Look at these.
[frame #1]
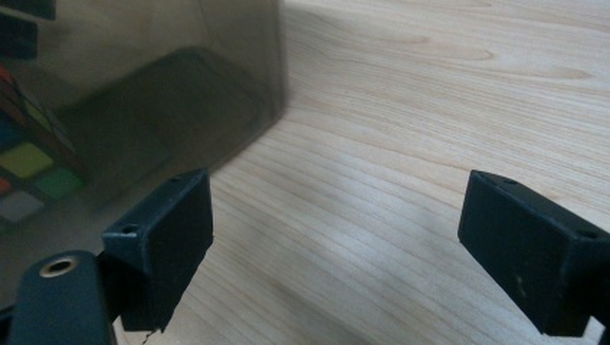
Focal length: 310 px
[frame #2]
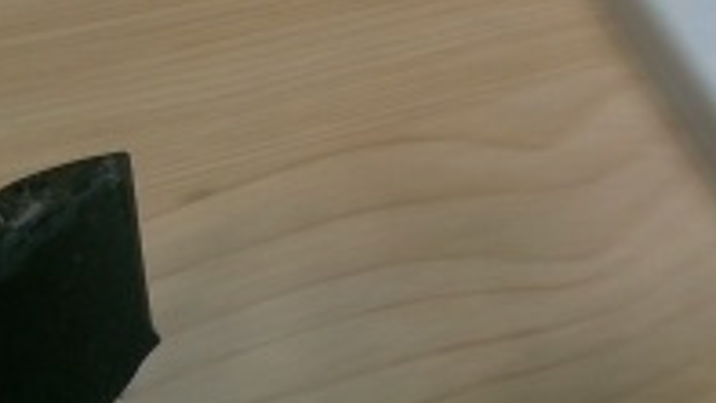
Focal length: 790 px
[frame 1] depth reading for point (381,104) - 0.181 meters
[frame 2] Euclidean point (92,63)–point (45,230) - 0.103 meters
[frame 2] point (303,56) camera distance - 0.167 meters
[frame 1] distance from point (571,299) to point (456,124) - 0.117 meters
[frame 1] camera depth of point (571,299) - 0.064 meters
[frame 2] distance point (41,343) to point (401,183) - 0.087 meters
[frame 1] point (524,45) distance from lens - 0.199 meters
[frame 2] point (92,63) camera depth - 0.167 meters
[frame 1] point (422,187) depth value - 0.145 meters
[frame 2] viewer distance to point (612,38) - 0.169 meters
